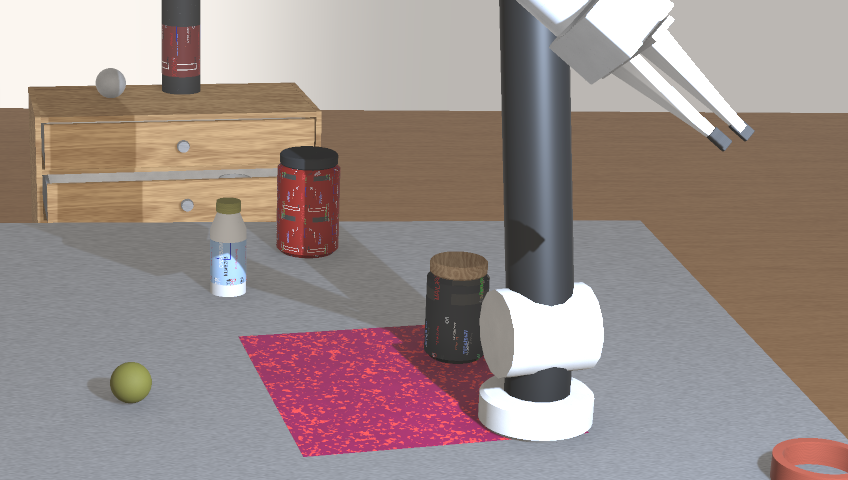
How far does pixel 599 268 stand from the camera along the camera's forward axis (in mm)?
2272

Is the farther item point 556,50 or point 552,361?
point 552,361

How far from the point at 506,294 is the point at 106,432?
16.54 inches

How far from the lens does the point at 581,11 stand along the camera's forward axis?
4.294 ft

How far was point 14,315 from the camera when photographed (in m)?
2.008

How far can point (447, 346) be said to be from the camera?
1.901 m

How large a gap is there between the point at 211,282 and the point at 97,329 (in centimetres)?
18.3

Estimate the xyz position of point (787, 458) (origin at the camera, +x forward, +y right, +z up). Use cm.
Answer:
(167.4, 35.6, -21.4)

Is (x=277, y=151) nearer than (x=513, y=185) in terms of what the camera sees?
No

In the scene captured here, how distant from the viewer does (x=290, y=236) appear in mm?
2254

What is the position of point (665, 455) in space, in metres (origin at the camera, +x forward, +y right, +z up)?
(1.694, 0.240, -0.214)

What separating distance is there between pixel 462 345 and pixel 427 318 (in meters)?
0.051

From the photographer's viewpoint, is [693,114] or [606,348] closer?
[693,114]

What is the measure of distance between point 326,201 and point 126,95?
1.713m

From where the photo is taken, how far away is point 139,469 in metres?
1.615

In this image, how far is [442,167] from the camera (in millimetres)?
5662

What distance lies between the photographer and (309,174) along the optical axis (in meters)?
2.225
